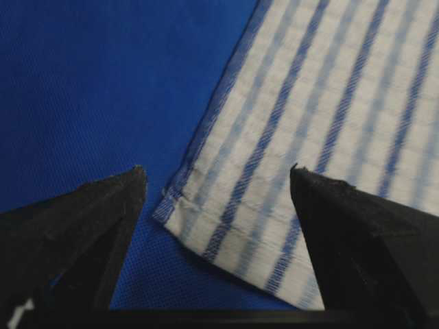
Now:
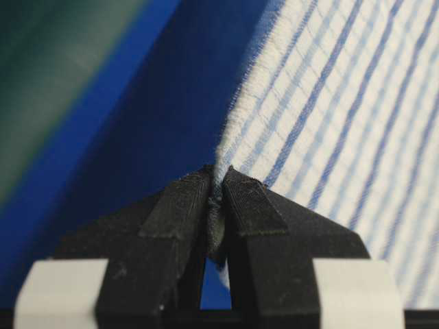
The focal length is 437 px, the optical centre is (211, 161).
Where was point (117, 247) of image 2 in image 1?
on the gripper
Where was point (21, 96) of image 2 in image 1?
out of view
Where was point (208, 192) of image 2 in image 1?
on the gripper
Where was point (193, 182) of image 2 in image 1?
on the gripper
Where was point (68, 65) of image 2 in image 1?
out of view
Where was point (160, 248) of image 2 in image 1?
on the gripper
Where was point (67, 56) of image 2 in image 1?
out of view
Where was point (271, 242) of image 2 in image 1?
on the gripper
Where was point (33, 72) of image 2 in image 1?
out of view
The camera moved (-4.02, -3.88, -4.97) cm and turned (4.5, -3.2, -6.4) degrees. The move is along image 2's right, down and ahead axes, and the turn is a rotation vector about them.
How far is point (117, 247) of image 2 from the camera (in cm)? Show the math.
Same point in image 1: it moves with the camera, so can't triangulate
Estimated depth ≈ 9.1 cm
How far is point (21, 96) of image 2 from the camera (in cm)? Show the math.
Same point in image 1: out of view, so can't triangulate
Estimated depth ≈ 25.1 cm
